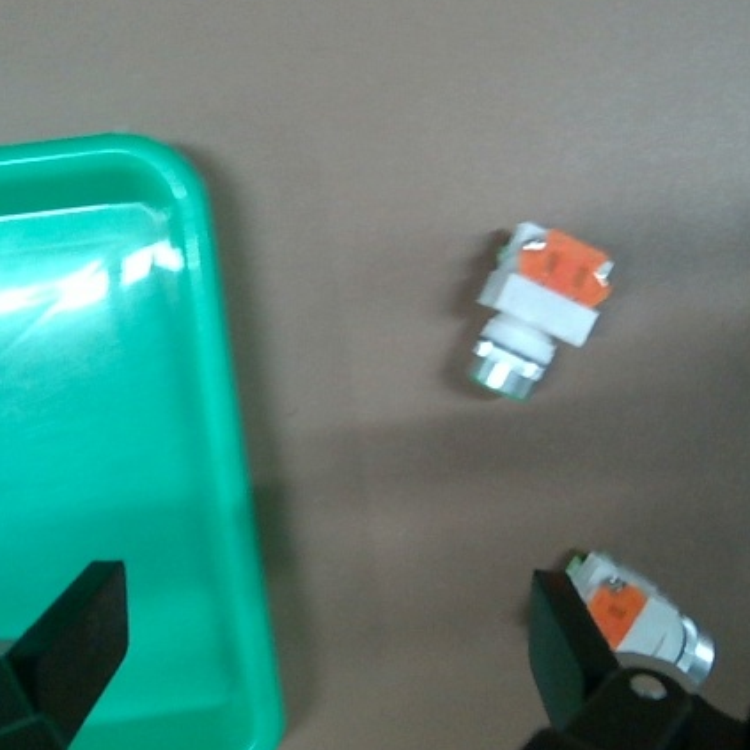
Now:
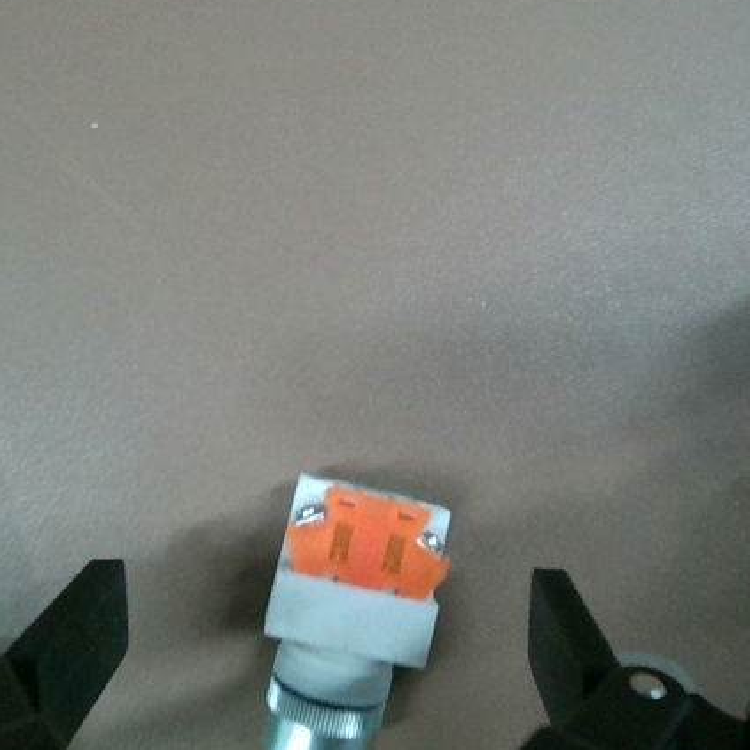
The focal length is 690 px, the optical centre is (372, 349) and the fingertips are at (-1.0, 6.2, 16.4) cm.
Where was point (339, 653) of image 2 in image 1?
[534, 328]
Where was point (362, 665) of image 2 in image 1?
[545, 338]
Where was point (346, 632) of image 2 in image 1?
[543, 316]
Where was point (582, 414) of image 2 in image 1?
[700, 226]
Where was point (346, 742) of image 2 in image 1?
[525, 379]
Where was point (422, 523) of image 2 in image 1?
[599, 265]
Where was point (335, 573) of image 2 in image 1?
[543, 281]
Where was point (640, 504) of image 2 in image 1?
[721, 293]
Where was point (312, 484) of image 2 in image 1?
[538, 228]
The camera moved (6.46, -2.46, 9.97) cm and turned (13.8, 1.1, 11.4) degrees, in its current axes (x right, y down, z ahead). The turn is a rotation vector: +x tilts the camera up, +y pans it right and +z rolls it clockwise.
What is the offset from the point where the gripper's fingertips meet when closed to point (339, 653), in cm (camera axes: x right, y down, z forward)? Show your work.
Match in image 1: (534, 328)
Lens distortion: small
Without the rotation = (534, 328) rotated by (-13.8, -1.1, -11.4) degrees = (532, 464)
Shift in x = 532 - 339 = 193 px
Pixels from centre = 532 - 372 = 160 px
Depth = (focal length * move right - pixels from centre * move ahead) / shift = (690 * 6.46 - 160 * 9.97) / 193 = (4457.4 - 1595.2) / 193 = 2862.2 / 193 = 14.8 cm
Right of the camera = (x - centre x) * depth / focal length = (339 - 372) * 14.8 / 690 = -0.7 cm
Down from the camera = (y - centre y) * depth / focal length = (653 - 349) * 14.8 / 690 = 6.5 cm
From the fingertips = (right, down, depth) - fingertips = (-0.7, 6.5, 14.8) - (-1.0, 6.2, 16.4) = (0.3, 0.3, -1.6) cm
Would closing now pinch that exact spot? yes
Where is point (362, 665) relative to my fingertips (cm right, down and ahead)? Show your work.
Match in image 1: (545, 338)
Lens distortion: small
Without the rotation = (545, 338) rotated by (-13.8, -1.1, -11.4) degrees = (545, 472)
Shift in y = 472 - 665 = -193 px
Pixels from centre = 472 - 349 = 123 px
Depth = (focal length * move down - pixels from centre * move ahead) / shift = (690 * (-2.46) - 123 * 9.97) / (-193) = (-1697.4 - 1226.31) / (-193) = -2923.71 / (-193) = 15.1 cm
Right of the camera = (x - centre x) * depth / focal length = (362 - 372) * 15.1 / 690 = -0.2 cm
Down from the camera = (y - centre y) * depth / focal length = (665 - 349) * 15.1 / 690 = 6.9 cm
From the fingertips = (right, down, depth) - fingertips = (-0.2, 6.9, 15.1) - (-1.0, 6.2, 16.4) = (0.8, 0.7, -1.3) cm
Would closing now pinch that exact spot? yes
